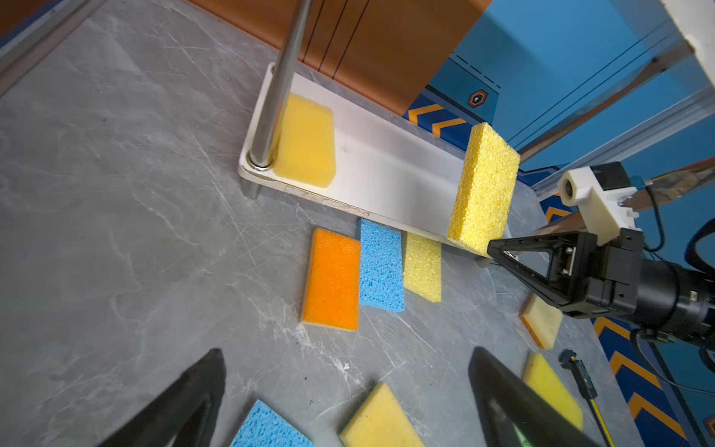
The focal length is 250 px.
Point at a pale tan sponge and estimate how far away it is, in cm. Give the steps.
Pixel: (542, 321)
Opposite edges: (521, 310), (557, 334)
Apparent size = sqrt((557 - 521)^2 + (334 - 310)^2) = 43 px
Actual size: about 8.6 cm
Distance from the camera = focal length * actual size / apparent size = 250 * 8.6 / 43 = 50.0 cm
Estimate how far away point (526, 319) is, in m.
0.495
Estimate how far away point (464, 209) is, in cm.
25.0
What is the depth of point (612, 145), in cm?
71.8
